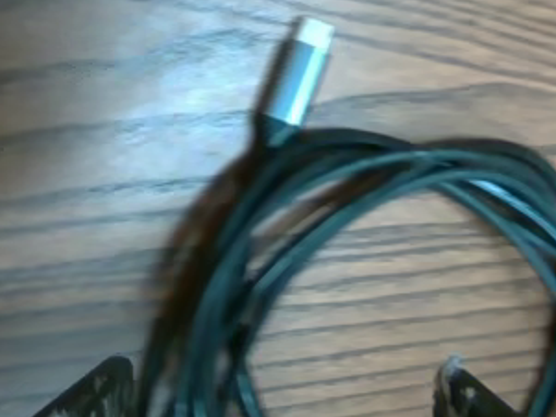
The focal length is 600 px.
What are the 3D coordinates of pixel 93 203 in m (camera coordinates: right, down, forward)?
(-0.043, -0.001, 0.142)

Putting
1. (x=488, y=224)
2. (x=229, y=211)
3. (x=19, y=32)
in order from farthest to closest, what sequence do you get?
1. (x=488, y=224)
2. (x=229, y=211)
3. (x=19, y=32)

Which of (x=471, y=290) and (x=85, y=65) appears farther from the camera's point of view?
(x=471, y=290)

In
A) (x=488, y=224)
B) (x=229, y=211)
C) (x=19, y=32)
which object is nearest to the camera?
(x=19, y=32)

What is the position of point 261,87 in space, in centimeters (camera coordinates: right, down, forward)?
(-0.4, -3.1, 15.0)

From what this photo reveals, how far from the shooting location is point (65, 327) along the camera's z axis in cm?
14.4

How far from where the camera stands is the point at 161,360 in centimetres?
15.3

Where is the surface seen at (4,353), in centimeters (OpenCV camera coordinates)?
(-6.3, 3.3, 14.0)

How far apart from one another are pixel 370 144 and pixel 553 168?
0.065 meters

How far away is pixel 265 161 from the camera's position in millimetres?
153

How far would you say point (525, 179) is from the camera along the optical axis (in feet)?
0.581

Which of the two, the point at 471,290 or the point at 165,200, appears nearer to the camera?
the point at 165,200

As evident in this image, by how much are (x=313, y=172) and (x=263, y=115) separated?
19 mm

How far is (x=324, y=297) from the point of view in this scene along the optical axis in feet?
0.543

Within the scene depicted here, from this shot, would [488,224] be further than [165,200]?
Yes

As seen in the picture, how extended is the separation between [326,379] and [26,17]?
4.69 inches

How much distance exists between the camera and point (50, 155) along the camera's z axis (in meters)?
0.137

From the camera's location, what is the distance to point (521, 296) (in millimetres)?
188

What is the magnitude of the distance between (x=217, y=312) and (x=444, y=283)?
0.232 ft

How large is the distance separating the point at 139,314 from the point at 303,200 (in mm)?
50

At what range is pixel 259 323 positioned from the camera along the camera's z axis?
15.7 cm

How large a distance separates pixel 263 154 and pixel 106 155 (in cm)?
3.8

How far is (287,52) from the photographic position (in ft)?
0.496
